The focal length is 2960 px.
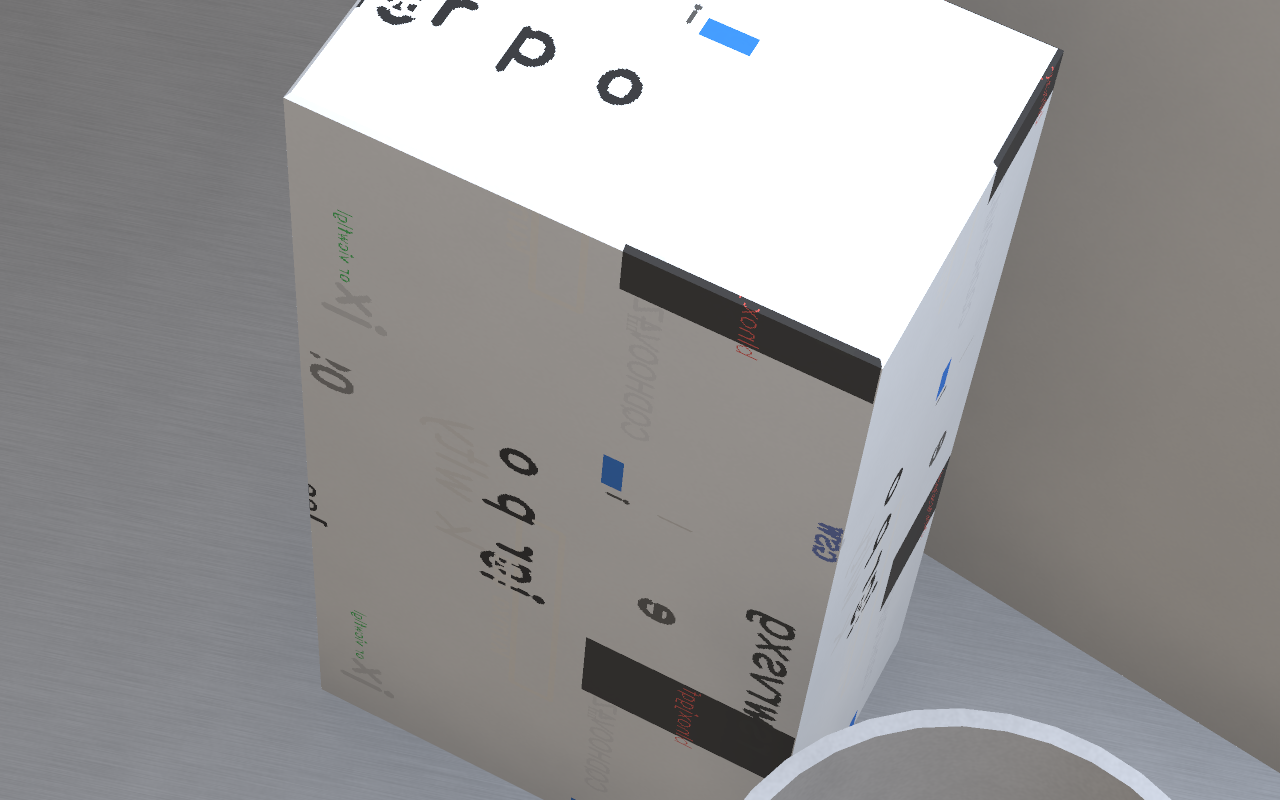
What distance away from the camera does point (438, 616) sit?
0.515 m

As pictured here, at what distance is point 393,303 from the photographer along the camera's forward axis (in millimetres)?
442

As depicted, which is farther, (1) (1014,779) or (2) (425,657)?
(2) (425,657)

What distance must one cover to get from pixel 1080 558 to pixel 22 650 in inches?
7.94

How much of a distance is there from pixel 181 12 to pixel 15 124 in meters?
0.046

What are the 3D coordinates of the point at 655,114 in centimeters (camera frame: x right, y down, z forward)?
(0.2, -4.0, 41.5)

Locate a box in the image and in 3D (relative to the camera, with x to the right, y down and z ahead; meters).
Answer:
(640,362), at (0.000, -0.005, 0.422)

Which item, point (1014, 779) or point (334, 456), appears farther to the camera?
point (334, 456)

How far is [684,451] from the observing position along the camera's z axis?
43.4cm

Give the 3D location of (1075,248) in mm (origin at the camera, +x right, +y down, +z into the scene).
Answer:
(72, -25, 491)

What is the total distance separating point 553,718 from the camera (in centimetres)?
52.4

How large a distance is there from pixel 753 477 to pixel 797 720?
6.6 centimetres

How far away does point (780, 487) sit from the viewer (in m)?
0.429

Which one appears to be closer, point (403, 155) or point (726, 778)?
point (403, 155)

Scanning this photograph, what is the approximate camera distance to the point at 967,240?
0.418m

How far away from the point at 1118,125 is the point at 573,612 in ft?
0.391

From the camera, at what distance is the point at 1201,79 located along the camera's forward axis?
44.4 centimetres

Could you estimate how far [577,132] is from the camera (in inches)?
16.22
